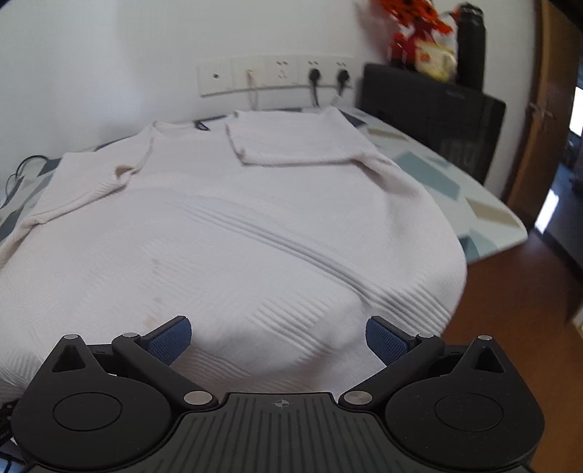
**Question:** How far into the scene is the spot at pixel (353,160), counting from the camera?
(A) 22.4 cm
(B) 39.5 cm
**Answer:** (B)

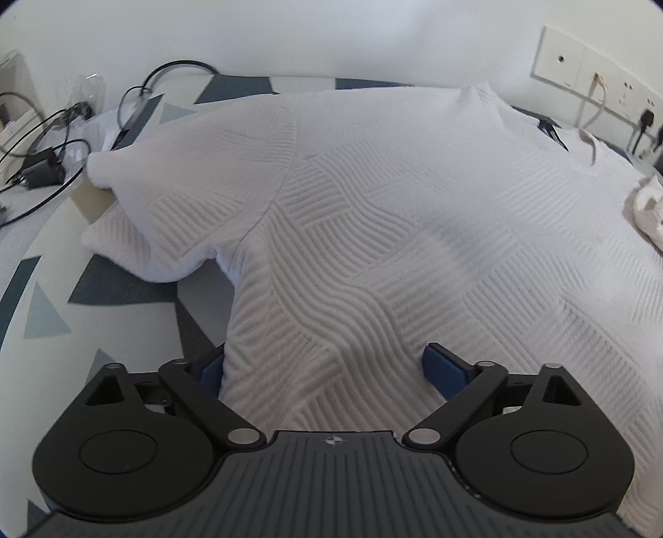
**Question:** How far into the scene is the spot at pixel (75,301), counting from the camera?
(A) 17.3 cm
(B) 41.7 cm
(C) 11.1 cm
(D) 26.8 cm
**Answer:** (A)

